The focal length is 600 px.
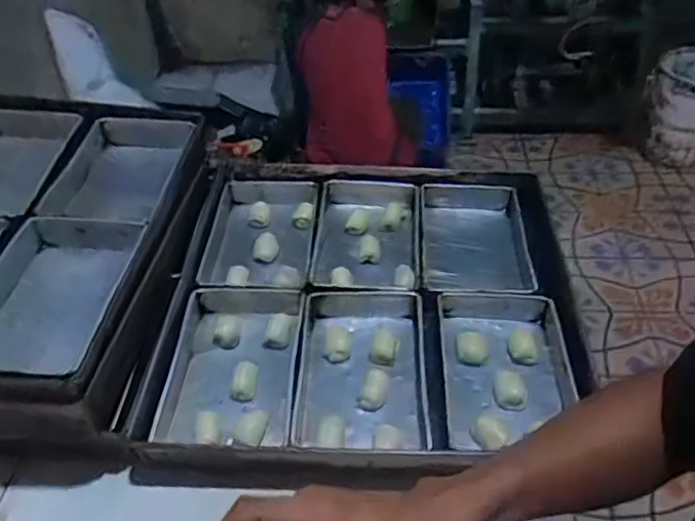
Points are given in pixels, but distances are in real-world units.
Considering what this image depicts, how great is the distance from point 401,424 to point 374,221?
335 millimetres

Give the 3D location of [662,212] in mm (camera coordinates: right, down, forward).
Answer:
(1198, -181, 2258)

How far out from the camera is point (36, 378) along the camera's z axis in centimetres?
52.1

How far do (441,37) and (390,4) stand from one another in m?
0.366

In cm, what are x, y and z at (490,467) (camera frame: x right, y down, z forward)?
(9.3, 13.6, 38.5)

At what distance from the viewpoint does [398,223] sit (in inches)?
34.99

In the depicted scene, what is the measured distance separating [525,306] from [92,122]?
646 millimetres

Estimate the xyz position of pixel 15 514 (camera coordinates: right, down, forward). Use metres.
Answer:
(-0.320, 0.246, 0.574)

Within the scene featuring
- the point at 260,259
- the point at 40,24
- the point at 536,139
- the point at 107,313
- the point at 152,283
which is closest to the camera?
the point at 107,313

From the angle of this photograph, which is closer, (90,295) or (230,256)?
(90,295)

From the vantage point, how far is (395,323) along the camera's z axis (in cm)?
74.5

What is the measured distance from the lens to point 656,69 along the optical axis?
2.513 meters

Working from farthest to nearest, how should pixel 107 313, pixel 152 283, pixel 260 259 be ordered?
1. pixel 260 259
2. pixel 152 283
3. pixel 107 313

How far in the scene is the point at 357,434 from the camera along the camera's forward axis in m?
0.630

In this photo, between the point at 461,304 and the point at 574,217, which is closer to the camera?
the point at 461,304

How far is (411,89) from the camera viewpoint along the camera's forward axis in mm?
2646

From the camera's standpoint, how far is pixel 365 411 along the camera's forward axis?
2.127 feet

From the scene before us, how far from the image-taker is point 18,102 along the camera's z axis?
850 mm

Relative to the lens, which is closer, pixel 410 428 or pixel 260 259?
pixel 410 428

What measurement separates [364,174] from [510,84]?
211.7cm

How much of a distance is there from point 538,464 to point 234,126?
2615mm

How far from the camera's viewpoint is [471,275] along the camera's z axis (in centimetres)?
80.8

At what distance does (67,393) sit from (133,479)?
0.138 m
